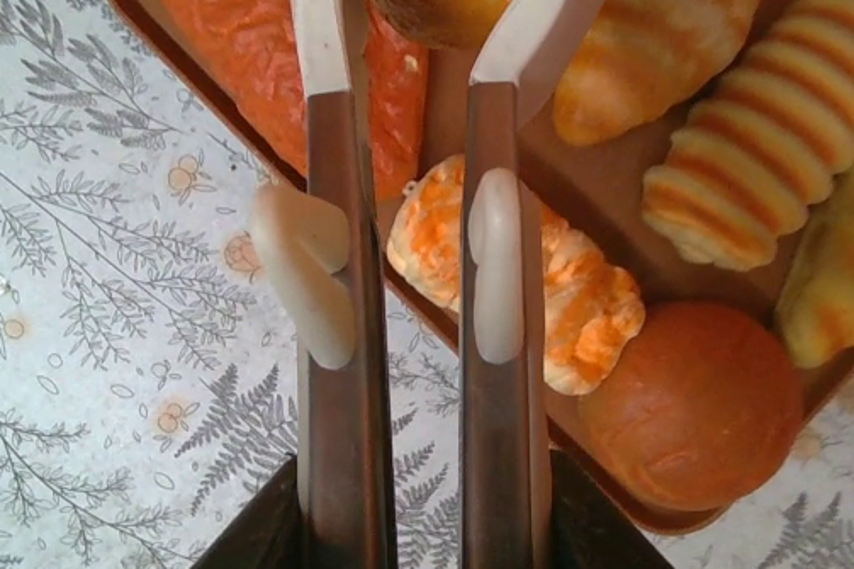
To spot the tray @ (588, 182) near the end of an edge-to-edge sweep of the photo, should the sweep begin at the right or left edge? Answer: left
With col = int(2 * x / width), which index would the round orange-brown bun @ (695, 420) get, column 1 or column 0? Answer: column 1
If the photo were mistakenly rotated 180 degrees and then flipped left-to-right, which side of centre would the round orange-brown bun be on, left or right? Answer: right
